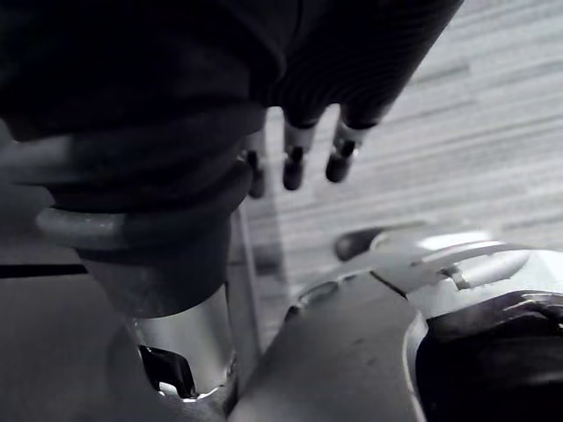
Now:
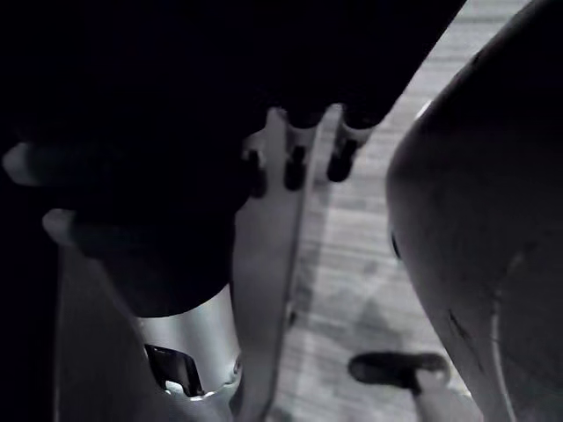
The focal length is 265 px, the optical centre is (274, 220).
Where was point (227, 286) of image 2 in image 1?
on the gripper
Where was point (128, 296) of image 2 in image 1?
on the gripper
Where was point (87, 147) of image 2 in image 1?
on the gripper
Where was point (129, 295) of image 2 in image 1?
on the gripper
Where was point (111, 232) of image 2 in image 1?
on the gripper
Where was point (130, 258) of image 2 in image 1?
on the gripper
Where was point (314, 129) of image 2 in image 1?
on the gripper
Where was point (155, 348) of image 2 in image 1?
on the gripper
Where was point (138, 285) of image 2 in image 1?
on the gripper
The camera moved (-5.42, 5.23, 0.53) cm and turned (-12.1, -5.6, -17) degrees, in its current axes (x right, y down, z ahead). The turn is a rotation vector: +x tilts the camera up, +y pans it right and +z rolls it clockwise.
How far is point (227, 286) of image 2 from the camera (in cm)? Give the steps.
Match in image 1: it moves with the camera, so can't triangulate
Estimated depth: about 7.5 cm
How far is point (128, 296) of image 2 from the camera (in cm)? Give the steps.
Match in image 1: it moves with the camera, so can't triangulate
Estimated depth: about 6.5 cm
